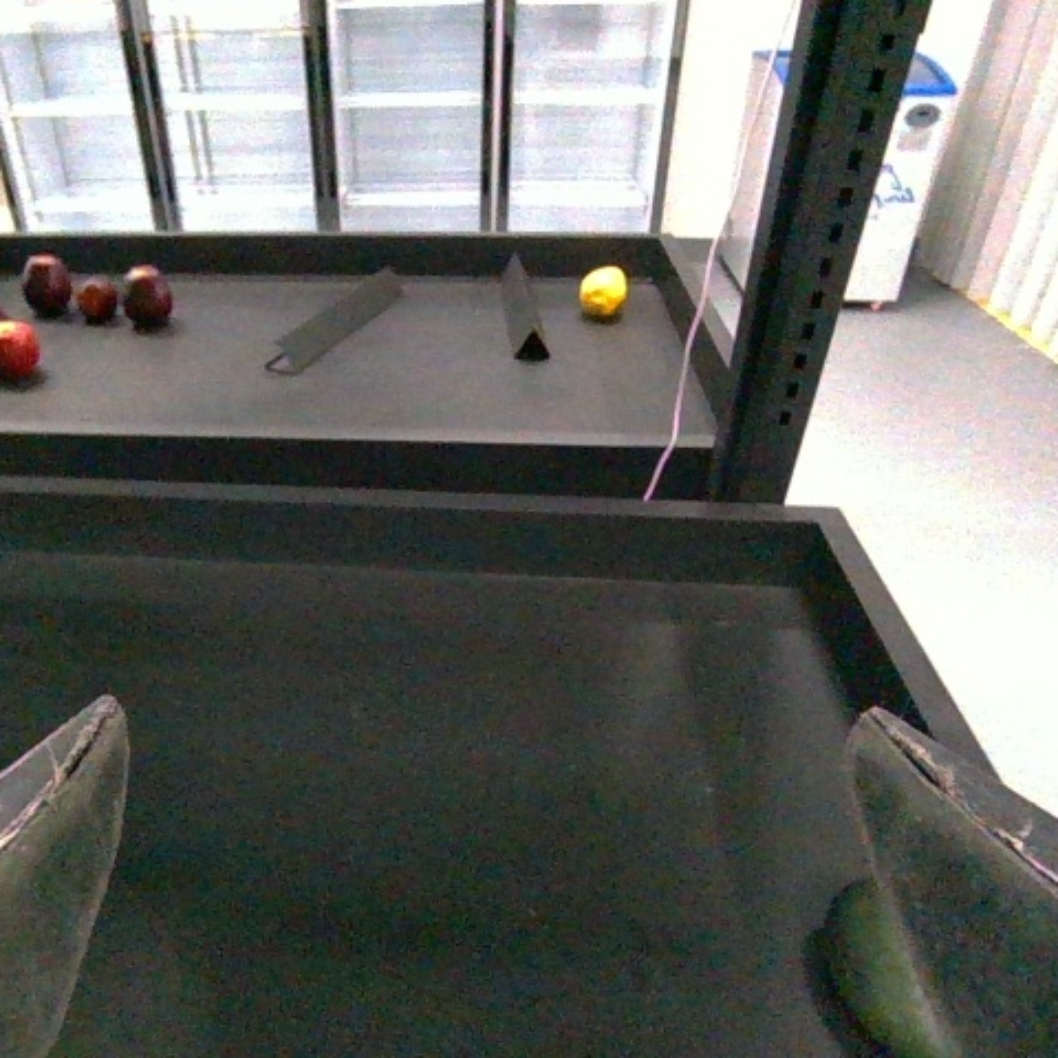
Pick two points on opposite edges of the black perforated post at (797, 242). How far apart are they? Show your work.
Real size ≈ 7.3 cm
Endpoints: (759, 231), (854, 259)
Size in pixels = √((854 - 759)² + (259 - 231)²) = 99 px
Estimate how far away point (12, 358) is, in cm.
113.1
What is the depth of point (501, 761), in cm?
61.3
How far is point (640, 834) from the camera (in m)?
0.560
